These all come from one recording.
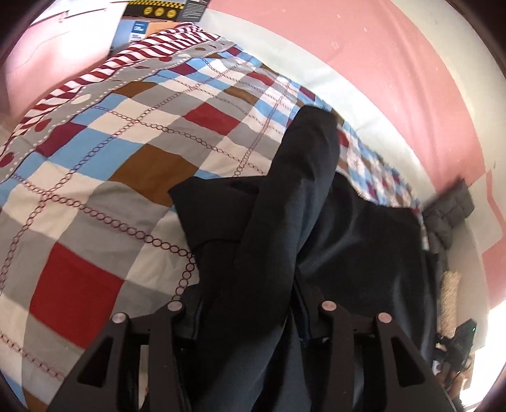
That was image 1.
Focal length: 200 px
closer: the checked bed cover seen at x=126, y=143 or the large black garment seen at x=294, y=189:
the large black garment
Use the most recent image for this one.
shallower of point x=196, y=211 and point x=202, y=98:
point x=196, y=211
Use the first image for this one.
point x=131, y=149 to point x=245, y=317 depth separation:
4 inches
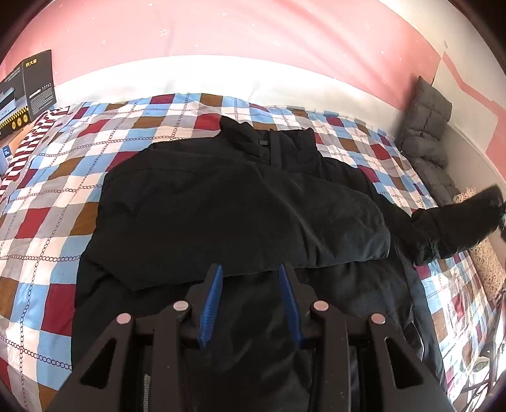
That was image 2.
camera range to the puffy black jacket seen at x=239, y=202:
8 inches
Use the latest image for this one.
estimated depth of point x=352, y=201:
10 inches
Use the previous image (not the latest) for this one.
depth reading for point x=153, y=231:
6 inches
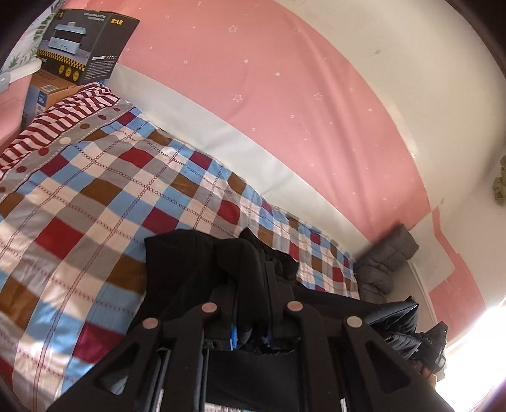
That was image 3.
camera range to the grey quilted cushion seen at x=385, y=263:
38 inches
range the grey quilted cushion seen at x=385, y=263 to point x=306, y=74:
43 inches
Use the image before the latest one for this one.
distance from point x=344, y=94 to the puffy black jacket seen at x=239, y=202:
28 inches
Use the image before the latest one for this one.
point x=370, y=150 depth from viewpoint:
24 inches
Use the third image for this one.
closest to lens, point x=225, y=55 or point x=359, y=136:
point x=225, y=55
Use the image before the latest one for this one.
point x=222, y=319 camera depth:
6 inches
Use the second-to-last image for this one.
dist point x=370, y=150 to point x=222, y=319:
28 inches
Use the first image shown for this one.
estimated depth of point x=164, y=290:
5 inches
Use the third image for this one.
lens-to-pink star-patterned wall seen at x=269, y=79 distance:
20 inches
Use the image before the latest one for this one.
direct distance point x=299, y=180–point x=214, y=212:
5 inches
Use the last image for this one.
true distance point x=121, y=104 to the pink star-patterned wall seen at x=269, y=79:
20 inches
